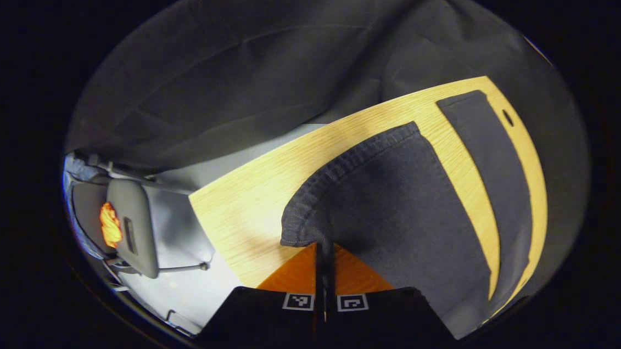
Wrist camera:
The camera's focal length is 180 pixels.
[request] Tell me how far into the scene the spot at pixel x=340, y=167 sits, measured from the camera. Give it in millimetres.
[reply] 161 millimetres
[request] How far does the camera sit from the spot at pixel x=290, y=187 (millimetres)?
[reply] 161 millimetres
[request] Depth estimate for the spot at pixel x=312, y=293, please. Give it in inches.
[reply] 2.7 inches
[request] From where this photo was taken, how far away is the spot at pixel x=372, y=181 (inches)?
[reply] 6.3 inches
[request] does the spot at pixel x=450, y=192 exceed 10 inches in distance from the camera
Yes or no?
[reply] No
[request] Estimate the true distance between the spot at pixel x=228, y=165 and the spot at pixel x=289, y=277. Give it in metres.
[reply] 1.011 metres
